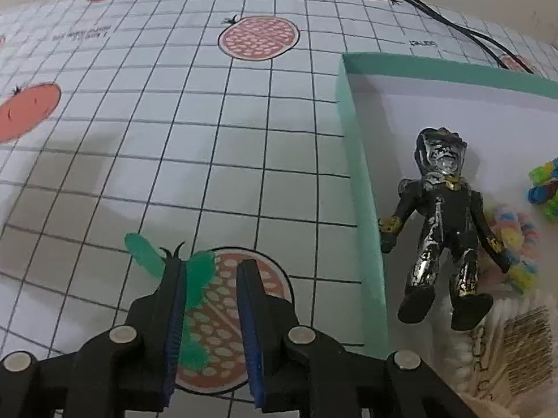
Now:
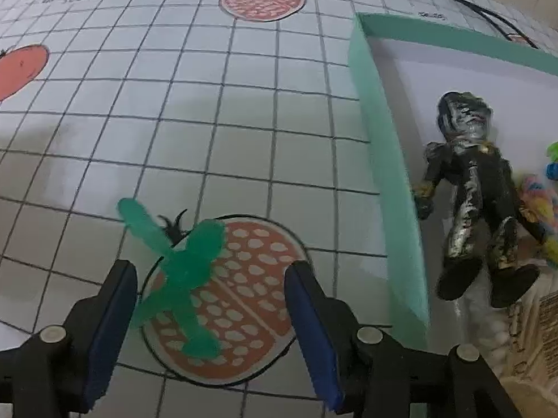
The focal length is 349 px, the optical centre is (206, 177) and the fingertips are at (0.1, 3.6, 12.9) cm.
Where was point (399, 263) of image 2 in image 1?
[369, 290]
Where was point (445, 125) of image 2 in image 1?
[420, 160]
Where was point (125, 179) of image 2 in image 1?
[131, 215]
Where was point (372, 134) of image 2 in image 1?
[352, 170]
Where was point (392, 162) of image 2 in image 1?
[365, 198]
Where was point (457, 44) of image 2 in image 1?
[443, 75]
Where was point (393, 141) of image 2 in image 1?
[366, 179]
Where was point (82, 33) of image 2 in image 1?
[91, 73]
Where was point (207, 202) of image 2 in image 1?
[202, 236]
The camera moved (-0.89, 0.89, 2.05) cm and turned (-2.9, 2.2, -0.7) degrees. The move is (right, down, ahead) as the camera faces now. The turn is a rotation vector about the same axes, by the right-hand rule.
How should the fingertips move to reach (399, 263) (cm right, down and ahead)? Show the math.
In image 1: (369, 290)
Lens distortion: too large to triangulate
Depth by eye ≈ 11.0 cm
Right of the camera ≈ 7.0 cm
Down from the camera ≈ 3.1 cm
From the fingertips = (right, down, depth) - fingertips = (7.0, 3.1, 11.0) - (0.1, 3.6, 12.9) = (6.9, -0.5, -1.9) cm
If I closed now, would that point be between the fingertips? no
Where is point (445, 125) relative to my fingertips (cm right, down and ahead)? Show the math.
In image 1: (420, 160)
Lens distortion: too large to triangulate
Depth by eye ≈ 12.9 cm
Right of the camera ≈ 10.8 cm
Down from the camera ≈ -2.4 cm
From the fingertips = (right, down, depth) - fingertips = (10.8, -2.4, 12.9) - (0.1, 3.6, 12.9) = (10.7, -6.0, 0.0) cm
If I closed now, would that point be between the fingertips? no
